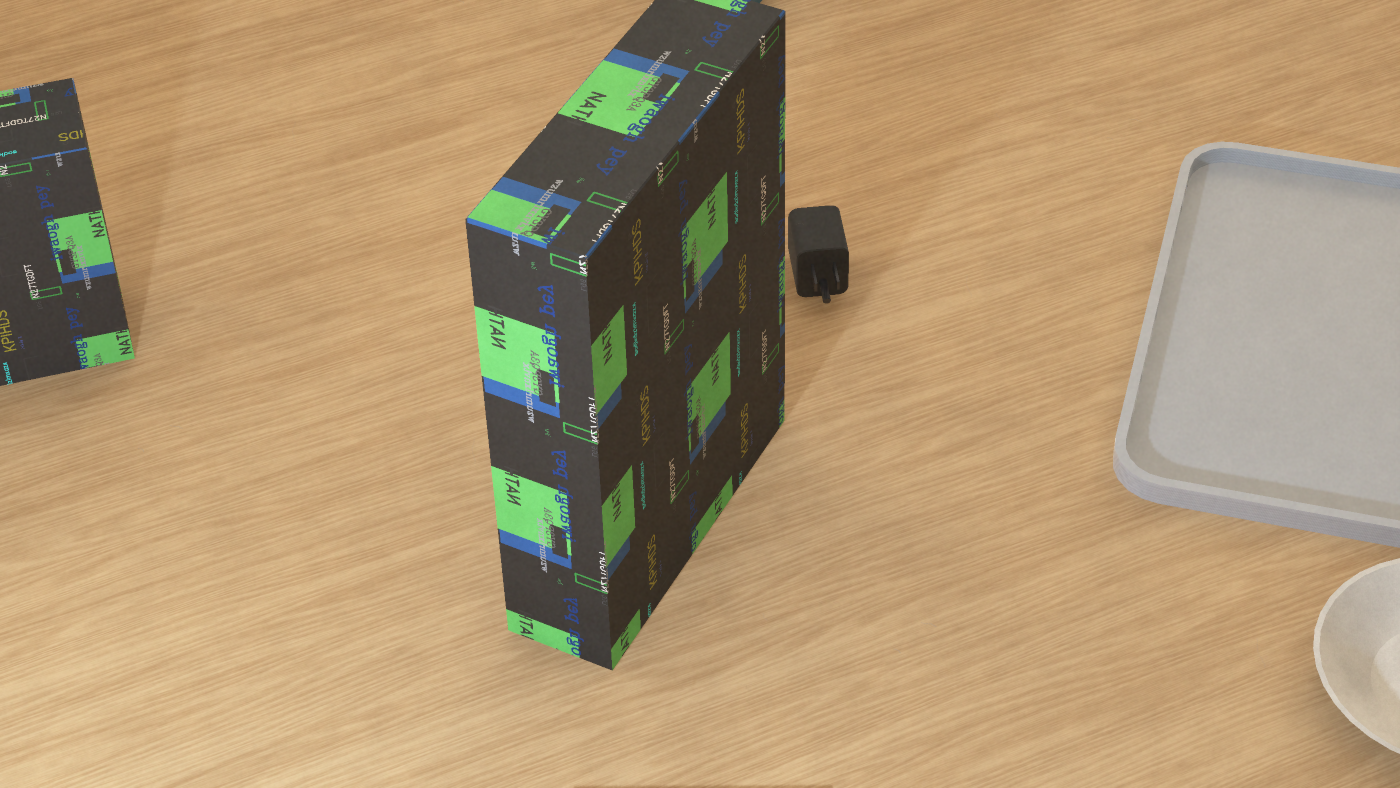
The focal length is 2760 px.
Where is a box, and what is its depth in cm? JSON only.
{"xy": [634, 319], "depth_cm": 128.5}
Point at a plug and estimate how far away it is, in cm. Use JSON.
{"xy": [818, 251], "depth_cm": 158.2}
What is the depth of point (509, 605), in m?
1.413
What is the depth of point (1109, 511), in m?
1.480
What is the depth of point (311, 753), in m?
1.374
